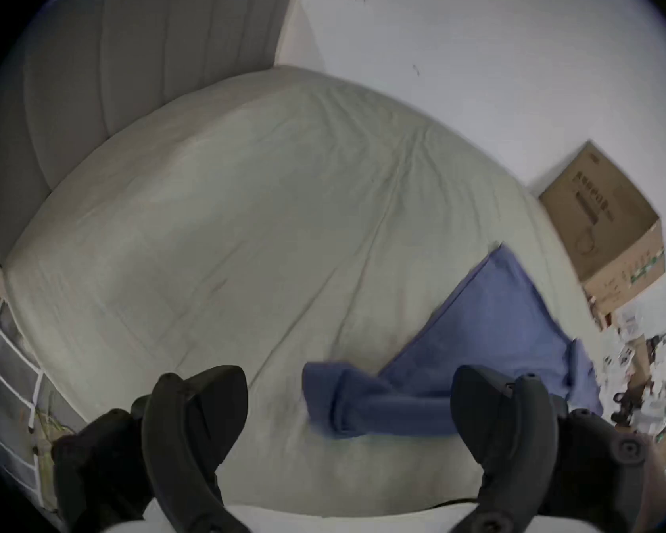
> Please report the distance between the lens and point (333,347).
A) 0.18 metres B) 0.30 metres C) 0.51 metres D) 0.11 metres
A)
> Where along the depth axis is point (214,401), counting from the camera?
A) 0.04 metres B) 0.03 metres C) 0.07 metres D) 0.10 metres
C)
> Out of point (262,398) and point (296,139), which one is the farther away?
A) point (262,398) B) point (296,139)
B)
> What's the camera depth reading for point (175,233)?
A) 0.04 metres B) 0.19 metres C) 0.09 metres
B)
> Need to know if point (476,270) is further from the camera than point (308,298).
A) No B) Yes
B)
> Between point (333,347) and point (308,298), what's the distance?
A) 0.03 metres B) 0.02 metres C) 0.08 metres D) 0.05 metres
D)
